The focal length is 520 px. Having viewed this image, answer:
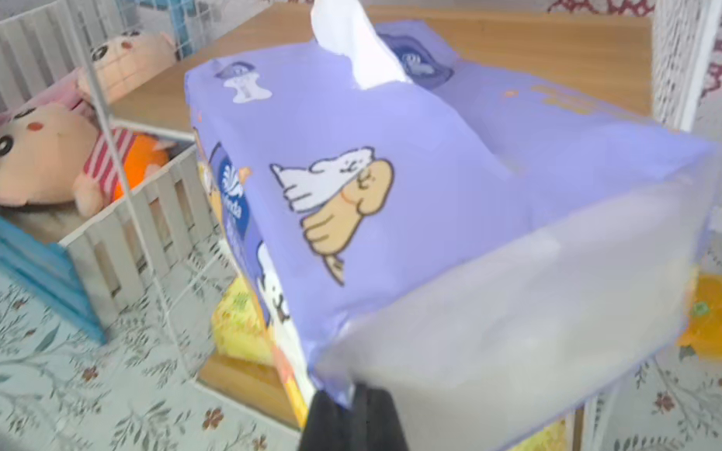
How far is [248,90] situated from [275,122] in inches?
1.08

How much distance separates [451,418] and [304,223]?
0.155ft

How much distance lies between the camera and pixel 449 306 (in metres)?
0.106

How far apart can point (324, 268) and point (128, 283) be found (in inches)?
19.04

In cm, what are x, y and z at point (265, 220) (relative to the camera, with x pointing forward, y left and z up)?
(12.0, 2.2, 0.2)

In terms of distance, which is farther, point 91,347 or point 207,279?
point 207,279

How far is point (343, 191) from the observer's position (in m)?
0.126

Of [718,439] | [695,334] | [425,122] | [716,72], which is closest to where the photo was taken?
[425,122]

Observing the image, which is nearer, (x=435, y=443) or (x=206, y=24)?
(x=435, y=443)

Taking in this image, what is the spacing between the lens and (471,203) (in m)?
0.119

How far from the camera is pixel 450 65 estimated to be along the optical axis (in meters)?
0.227

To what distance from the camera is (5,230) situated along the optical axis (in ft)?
1.658

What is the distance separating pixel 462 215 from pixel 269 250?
4.3cm

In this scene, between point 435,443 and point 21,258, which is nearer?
point 435,443

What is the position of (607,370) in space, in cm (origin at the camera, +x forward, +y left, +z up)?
(13.1, -5.8, -3.0)

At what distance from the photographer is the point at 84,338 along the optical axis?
51.8 cm

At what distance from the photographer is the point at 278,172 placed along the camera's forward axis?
0.437ft

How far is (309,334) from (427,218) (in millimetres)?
36

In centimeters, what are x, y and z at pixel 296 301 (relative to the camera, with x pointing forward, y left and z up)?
(10.3, 1.3, -1.3)

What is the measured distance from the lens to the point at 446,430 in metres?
0.112

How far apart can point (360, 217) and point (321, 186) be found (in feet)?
0.050

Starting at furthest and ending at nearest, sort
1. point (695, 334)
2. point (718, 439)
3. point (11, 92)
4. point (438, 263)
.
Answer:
1. point (11, 92)
2. point (695, 334)
3. point (718, 439)
4. point (438, 263)

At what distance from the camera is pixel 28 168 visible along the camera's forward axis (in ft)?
1.671
